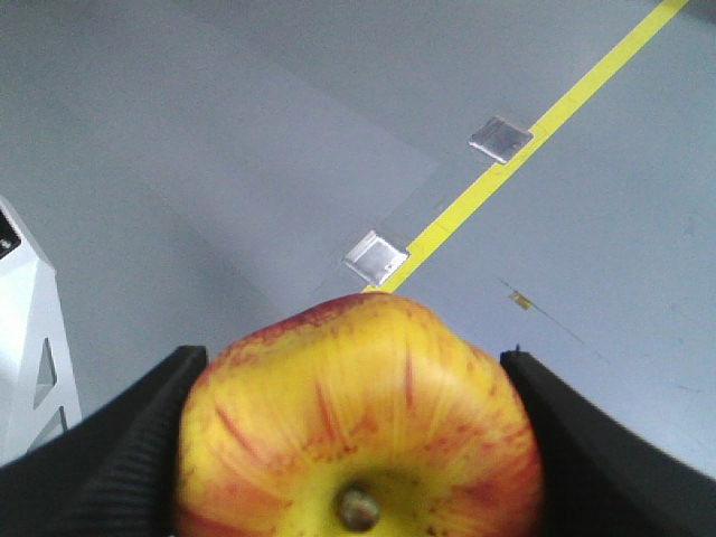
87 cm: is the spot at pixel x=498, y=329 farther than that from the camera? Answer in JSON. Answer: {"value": true}
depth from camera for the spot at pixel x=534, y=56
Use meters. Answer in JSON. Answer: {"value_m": 1.511}
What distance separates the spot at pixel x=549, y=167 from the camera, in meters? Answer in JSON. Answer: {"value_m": 1.311}
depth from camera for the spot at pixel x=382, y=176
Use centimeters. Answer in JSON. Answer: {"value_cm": 138.0}
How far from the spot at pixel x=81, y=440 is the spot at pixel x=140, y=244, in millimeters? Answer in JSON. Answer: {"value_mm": 1403}
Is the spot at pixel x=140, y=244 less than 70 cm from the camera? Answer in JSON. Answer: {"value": false}
